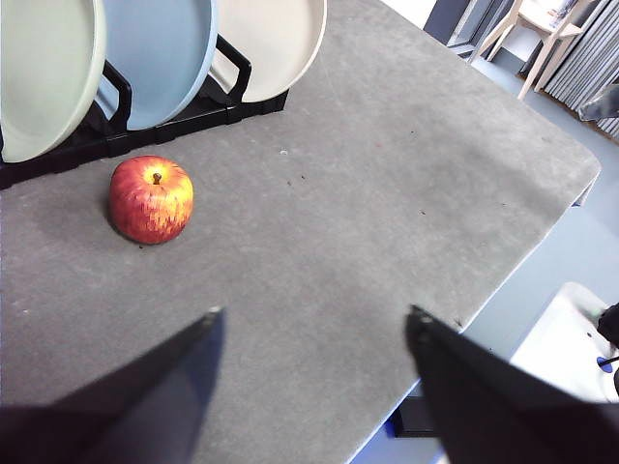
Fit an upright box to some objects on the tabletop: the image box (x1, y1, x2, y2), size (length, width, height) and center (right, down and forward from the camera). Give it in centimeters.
1. red apple: [109, 156, 193, 245], [6.7, 5.8, 6.4], [-14.3, -2.2, 40.2] cm

